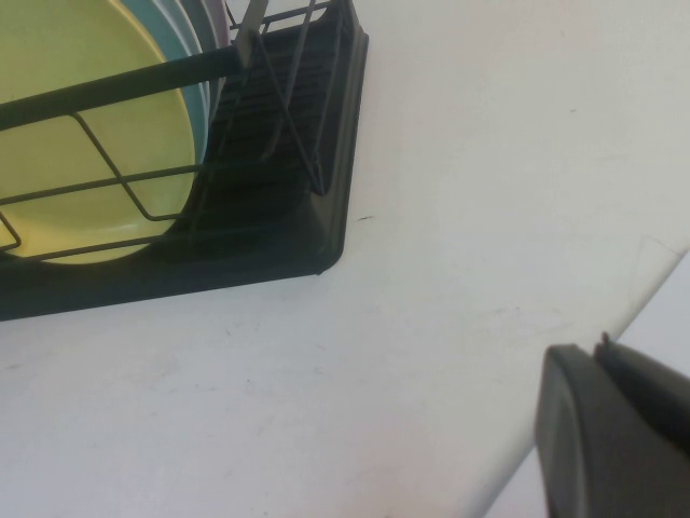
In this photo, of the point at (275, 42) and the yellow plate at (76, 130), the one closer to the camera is the yellow plate at (76, 130).
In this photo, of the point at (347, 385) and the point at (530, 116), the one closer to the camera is the point at (347, 385).
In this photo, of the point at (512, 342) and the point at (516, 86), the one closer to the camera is the point at (512, 342).
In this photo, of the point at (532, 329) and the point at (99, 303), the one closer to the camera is the point at (532, 329).
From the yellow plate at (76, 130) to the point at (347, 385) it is 212 mm.
